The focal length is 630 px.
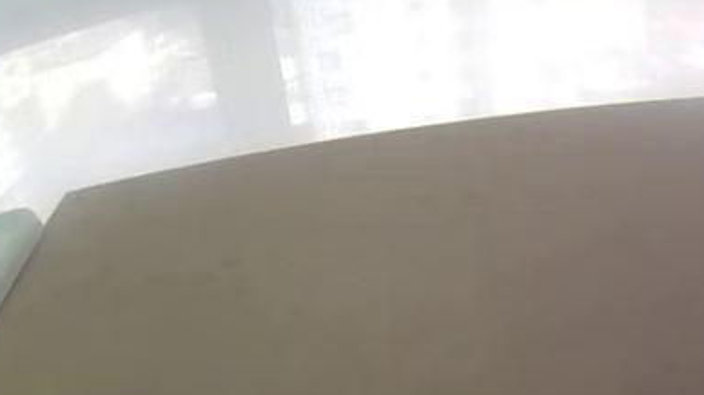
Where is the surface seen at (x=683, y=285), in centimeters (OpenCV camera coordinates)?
(18.8, 4.5, 31.7)

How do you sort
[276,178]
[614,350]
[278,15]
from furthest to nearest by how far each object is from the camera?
[278,15] → [276,178] → [614,350]

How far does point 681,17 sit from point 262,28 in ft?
1.748

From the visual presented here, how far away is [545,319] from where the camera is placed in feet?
1.012

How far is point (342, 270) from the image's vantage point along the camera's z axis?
37.7 cm

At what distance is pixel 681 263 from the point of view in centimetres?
33.5

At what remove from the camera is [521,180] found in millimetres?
456

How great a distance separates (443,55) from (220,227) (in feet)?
1.312

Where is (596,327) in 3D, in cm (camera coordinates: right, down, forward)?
(12.5, 6.3, 29.8)

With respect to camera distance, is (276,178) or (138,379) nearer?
(138,379)

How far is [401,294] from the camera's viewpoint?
1.136 feet

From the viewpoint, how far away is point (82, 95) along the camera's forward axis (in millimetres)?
736

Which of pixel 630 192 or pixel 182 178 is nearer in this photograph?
pixel 630 192

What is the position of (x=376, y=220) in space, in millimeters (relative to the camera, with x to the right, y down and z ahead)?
(17, 15, 428)

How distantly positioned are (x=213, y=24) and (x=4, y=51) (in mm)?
280

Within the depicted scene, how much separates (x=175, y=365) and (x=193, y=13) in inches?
19.83

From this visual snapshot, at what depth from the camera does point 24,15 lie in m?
0.689

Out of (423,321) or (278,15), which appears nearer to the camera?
(423,321)

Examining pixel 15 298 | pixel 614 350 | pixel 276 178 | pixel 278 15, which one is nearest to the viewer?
pixel 614 350

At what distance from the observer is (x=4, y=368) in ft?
1.091

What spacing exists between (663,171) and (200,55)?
52.5cm

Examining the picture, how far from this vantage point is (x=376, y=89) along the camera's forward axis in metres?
0.751

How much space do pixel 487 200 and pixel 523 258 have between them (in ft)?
0.266
